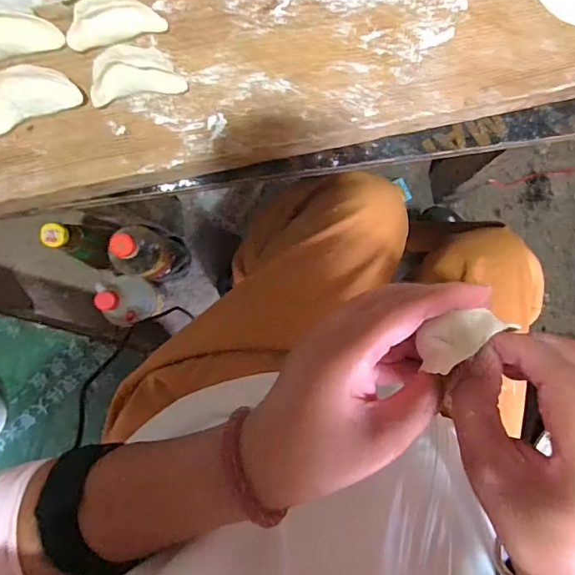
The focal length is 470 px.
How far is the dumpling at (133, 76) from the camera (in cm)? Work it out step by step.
Endpoints: (89, 95), (187, 79)
Actual span ~ 7.2 cm
Span in pixels = sqrt((187 - 89)**2 + (95 - 79)**2) = 99 px
Distance from the camera = focal length * actual span / span in pixels = 470 * 7.2 / 99 = 34.2 cm
